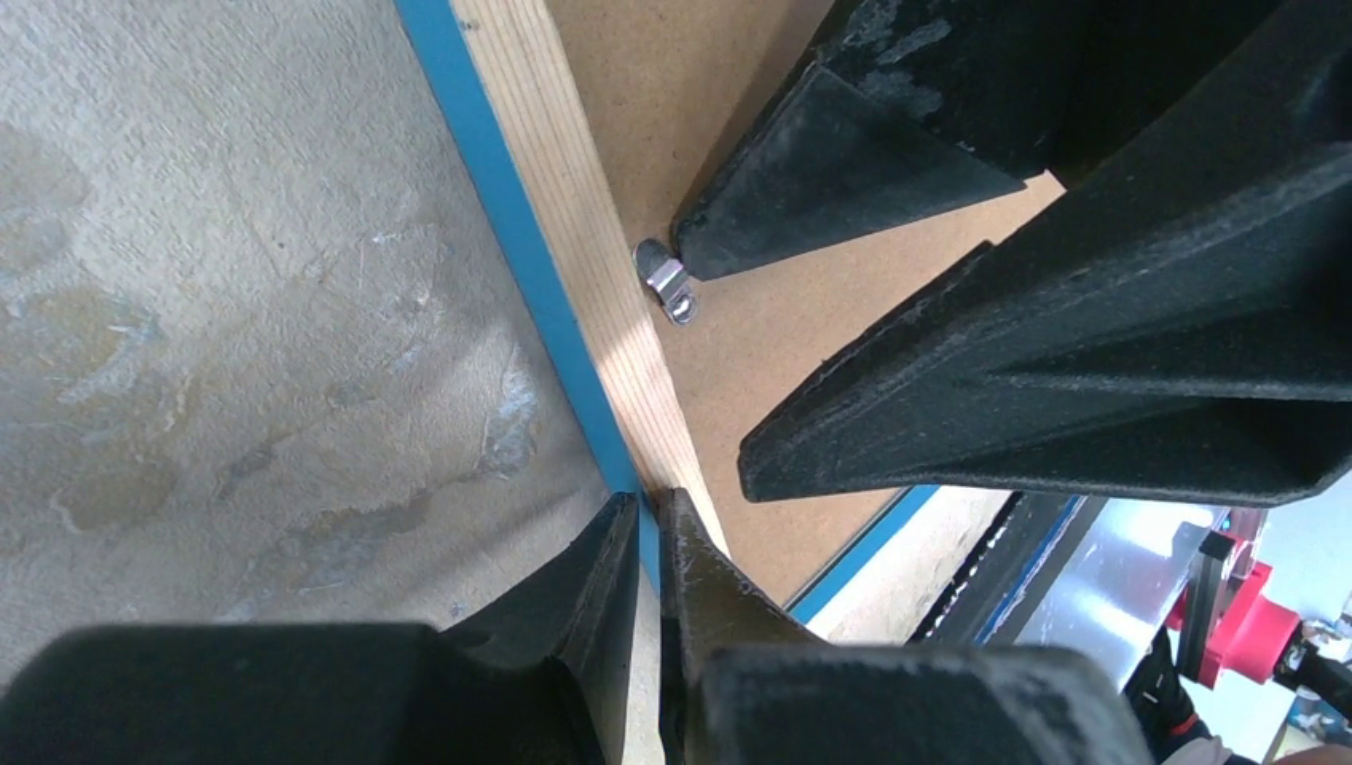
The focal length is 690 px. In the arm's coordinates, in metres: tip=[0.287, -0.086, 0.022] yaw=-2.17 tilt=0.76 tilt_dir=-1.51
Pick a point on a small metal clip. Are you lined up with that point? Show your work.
Small metal clip: pixel (664, 274)
Going straight down, the gripper lands at: (609, 473)
Gap right in the image ~ 0.008 m
Gap up in the image ~ 0.048 m
Image right, in the arm's axes = (cos(yaw), sin(yaw)) = (cos(-2.17), sin(-2.17)) = (-0.564, -0.826)
Image up, in the arm's axes = (-sin(yaw), cos(yaw)) = (0.826, -0.564)
Move = gap right * image right + gap up * image up = 0.008 * (-0.564, -0.826) + 0.048 * (0.826, -0.564) = (0.035, -0.034) m
Goal = tip + move = (0.287, -0.086) + (0.035, -0.034) = (0.322, -0.120) m
Distance to move = sqrt(0.035**2 + (-0.034)**2) = 0.049 m
Lined up (within 0.02 m)? 0.049 >= 0.02, so no
